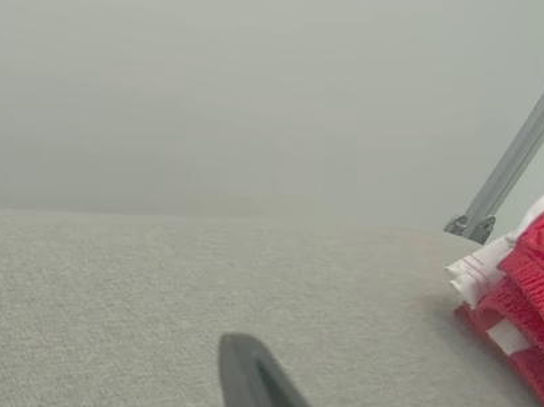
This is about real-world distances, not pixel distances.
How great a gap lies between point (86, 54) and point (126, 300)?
0.372 m

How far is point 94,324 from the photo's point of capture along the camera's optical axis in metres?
0.273

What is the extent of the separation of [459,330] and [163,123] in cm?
38.7

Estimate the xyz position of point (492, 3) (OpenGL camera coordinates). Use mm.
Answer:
(246, 231, -874)

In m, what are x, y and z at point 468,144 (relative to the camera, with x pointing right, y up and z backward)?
(0.258, 0.078, -1.010)

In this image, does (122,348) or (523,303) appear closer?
(122,348)

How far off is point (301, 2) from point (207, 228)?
36.9 centimetres

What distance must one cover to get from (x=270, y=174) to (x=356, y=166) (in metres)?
0.134

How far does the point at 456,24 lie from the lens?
33.87 inches

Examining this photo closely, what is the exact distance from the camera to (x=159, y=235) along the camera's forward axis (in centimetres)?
38.8

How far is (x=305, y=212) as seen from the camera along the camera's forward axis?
35.53 inches

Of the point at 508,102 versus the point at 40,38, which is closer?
the point at 40,38

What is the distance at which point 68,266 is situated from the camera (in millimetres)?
312

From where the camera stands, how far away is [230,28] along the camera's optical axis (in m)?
0.681

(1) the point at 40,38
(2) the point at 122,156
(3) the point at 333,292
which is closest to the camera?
(3) the point at 333,292

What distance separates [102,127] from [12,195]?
0.115 m

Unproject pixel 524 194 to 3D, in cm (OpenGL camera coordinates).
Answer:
(35.8, 1.0, -109.6)

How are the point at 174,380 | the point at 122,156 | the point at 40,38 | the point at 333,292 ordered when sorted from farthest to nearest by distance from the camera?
the point at 122,156 → the point at 40,38 → the point at 333,292 → the point at 174,380

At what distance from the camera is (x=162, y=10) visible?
2.058ft

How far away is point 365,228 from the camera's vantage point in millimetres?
547

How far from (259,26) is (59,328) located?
0.501 metres

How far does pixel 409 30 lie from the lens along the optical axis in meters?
0.822
